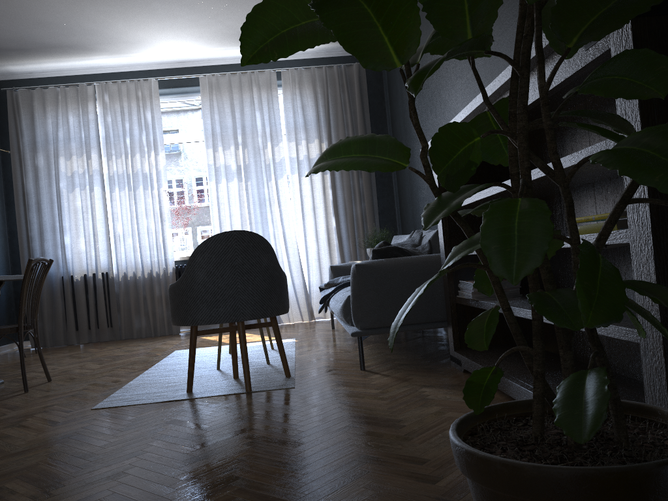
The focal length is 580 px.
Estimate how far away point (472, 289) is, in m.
2.79
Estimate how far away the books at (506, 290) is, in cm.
279.8
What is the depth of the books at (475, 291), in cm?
279.9
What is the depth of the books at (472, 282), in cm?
278.9
